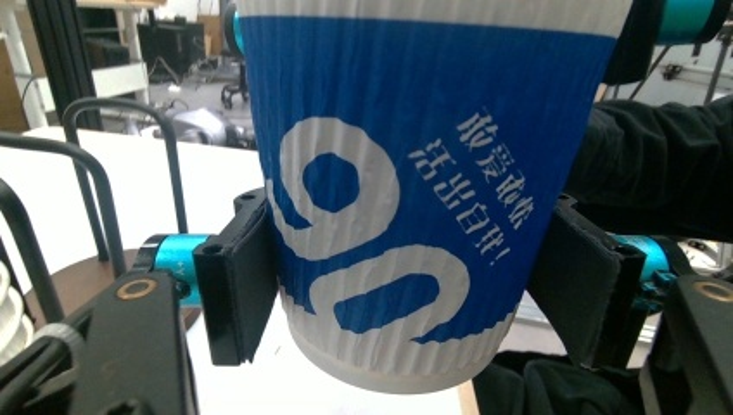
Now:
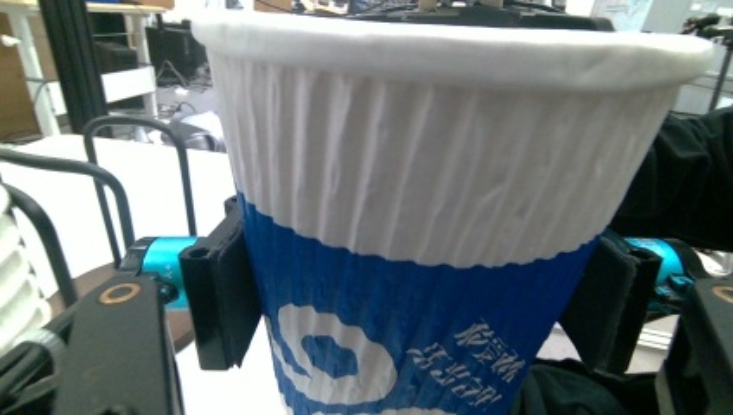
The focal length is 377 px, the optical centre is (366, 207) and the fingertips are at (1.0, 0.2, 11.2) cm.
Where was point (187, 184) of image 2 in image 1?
[176, 173]
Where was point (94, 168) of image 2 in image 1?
[73, 149]
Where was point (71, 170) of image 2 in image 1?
[47, 149]
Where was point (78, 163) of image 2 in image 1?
[55, 142]
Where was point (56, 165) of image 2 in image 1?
[26, 141]
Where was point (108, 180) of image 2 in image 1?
[89, 163]
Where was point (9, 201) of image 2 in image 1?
out of view
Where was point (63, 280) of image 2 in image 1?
[38, 277]
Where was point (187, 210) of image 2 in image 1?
[176, 204]
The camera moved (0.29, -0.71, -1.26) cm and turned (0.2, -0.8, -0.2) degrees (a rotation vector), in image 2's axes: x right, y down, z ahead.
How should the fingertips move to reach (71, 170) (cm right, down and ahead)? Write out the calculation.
Same point in image 1: (47, 149)
Lens distortion: small
Corrected for the turn = (47, 149) rotated by (-0.2, 0.8, 0.2) degrees = (56, 150)
Shift in y = 150 - 170 = -20 px
Pixels from centre = 150 - 207 = -57 px
Depth = (focal length * move down - pixels from centre * move ahead) / shift = (377 * (-0.71) - (-57) * (-1.26)) / (-20) = (-267.67 - 71.82) / (-20) = -339.49 / (-20) = 17.0 cm
Right of the camera: about -13.5 cm
Down from the camera: about -1.7 cm
From the fingertips = (right, down, depth) - fingertips = (-13.5, -1.7, 17.0) - (1.0, 0.2, 11.2) = (-14.5, -1.9, 5.8) cm
Between the fingers? no
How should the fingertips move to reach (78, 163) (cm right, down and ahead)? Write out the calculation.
Same point in image 1: (55, 142)
Lens distortion: small
Corrected for the turn = (55, 142) rotated by (-0.2, 0.8, 0.2) degrees = (64, 143)
Shift in y = 143 - 163 = -20 px
Pixels from centre = 143 - 207 = -64 px
Depth = (focal length * move down - pixels from centre * move ahead) / shift = (377 * (-0.71) - (-64) * (-1.26)) / (-20) = (-267.67 - 80.64) / (-20) = -348.31 / (-20) = 17.4 cm
Right of the camera: about -13.5 cm
Down from the camera: about -2.1 cm
From the fingertips = (right, down, depth) - fingertips = (-13.5, -2.1, 17.4) - (1.0, 0.2, 11.2) = (-14.5, -2.3, 6.2) cm
Between the fingers? no
